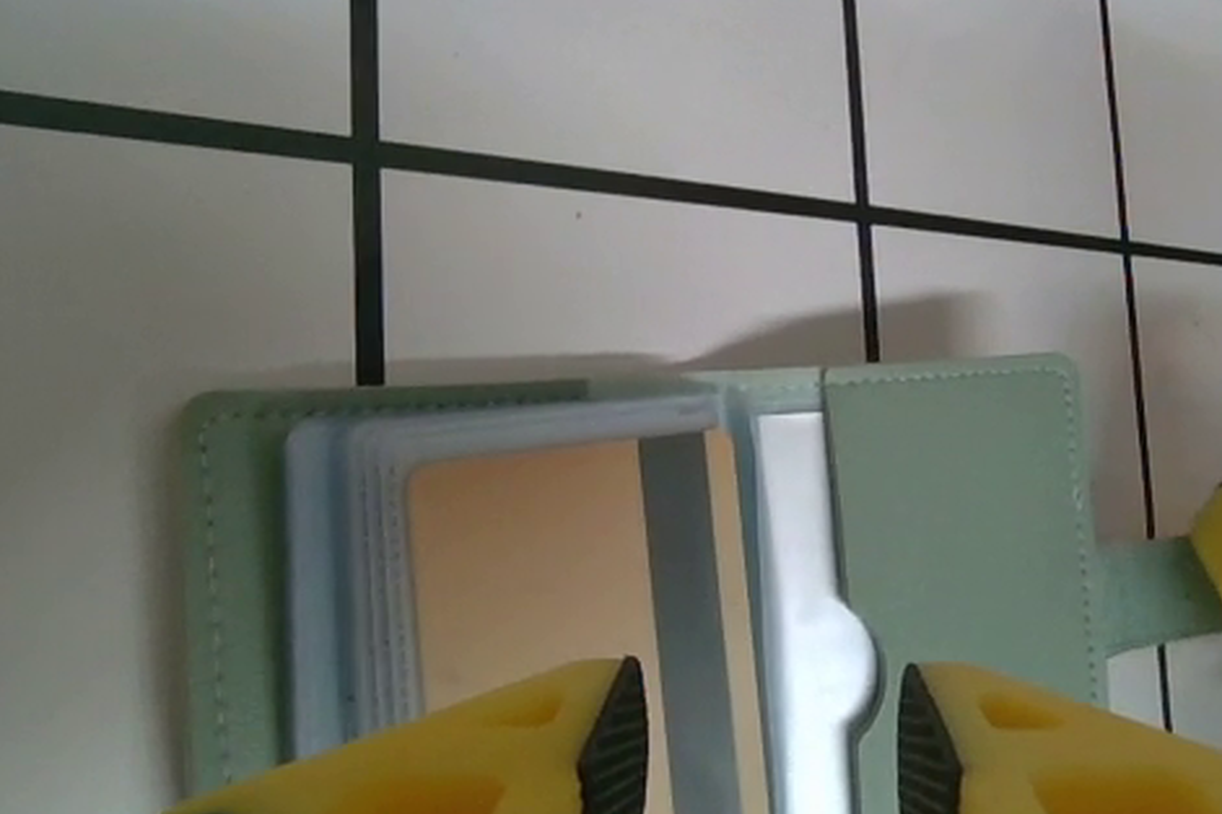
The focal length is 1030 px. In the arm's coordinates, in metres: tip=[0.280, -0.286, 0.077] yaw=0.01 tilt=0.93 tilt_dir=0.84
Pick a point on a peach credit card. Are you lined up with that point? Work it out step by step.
Peach credit card: at (574, 550)
Spot straight below the gripper: (481, 646)
Gap right in the picture ≈ 0.013 m
Gap up in the picture ≈ 0.012 m
Picture right, in the arm's axes = (cos(yaw), sin(yaw)) = (cos(0.01), sin(0.01)) = (1.000, 0.010)
Picture up, in the arm's axes = (-sin(yaw), cos(yaw)) = (-0.010, 1.000)
Move = gap right * picture right + gap up * picture up = 0.013 * (1.000, 0.010) + 0.012 * (-0.010, 1.000) = (0.013, 0.012) m
New position = tip + move = (0.280, -0.286) + (0.013, 0.012) = (0.293, -0.274) m
Distance to move = sqrt(0.013^2 + 0.012^2) = 0.018 m
Lined up (within 0.02 m)? 0.018 < 0.02, so yes
